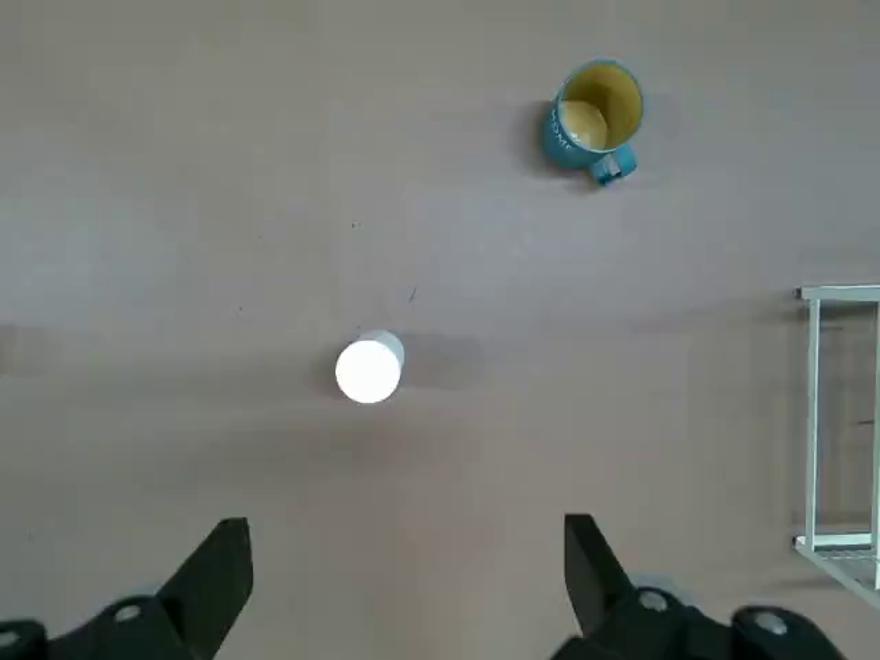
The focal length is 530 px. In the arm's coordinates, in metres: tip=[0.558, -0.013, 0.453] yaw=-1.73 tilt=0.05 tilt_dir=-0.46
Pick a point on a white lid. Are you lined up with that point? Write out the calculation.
White lid: at (367, 367)
Where the gripper would land: (430, 353)
Offset right in the image: about -0.055 m
Offset up in the image: about 0.001 m
Image right, in the arm's axes = (cos(yaw), sin(yaw)) = (cos(-1.73), sin(-1.73)) = (-0.159, -0.987)
Image up, in the arm's axes = (-sin(yaw), cos(yaw)) = (0.987, -0.159)
Move = offset right * image right + offset up * image up = -0.055 * (-0.159, -0.987) + 0.001 * (0.987, -0.159) = (0.010, 0.054) m
Target = tip + move = (0.558, -0.013) + (0.010, 0.054) = (0.568, 0.041) m
Distance to move = sqrt(0.010^2 + 0.054^2) = 0.055 m
Lined up (within 0.02 m)? 0.055 >= 0.02, so no
